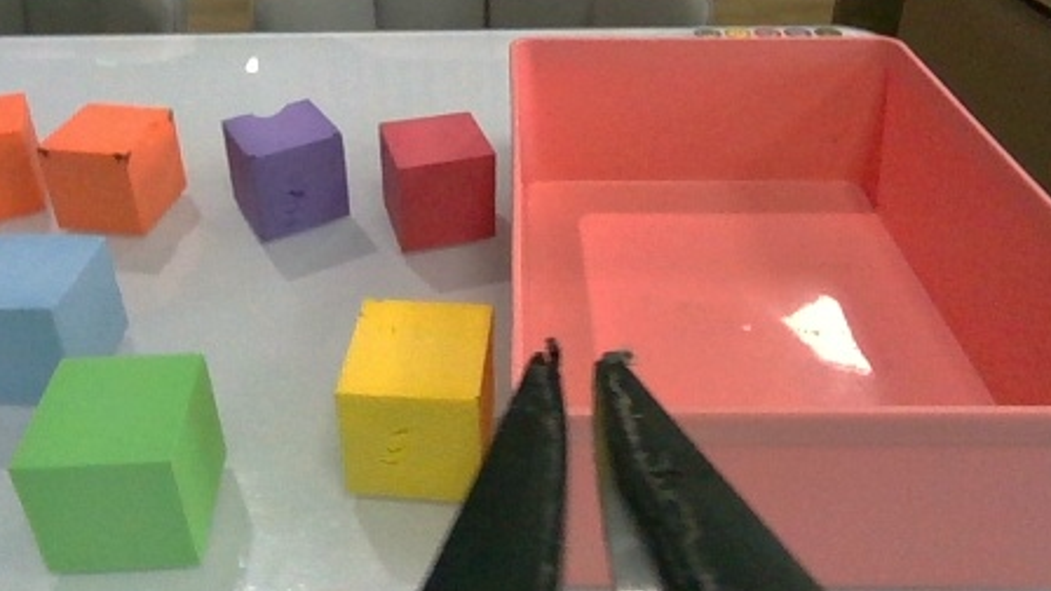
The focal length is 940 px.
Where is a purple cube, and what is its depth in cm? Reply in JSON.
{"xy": [287, 165], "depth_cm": 56.2}
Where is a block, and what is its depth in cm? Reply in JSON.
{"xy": [116, 470], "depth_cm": 34.9}
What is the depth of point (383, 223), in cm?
60.0
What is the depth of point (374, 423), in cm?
38.4
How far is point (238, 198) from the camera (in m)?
0.610
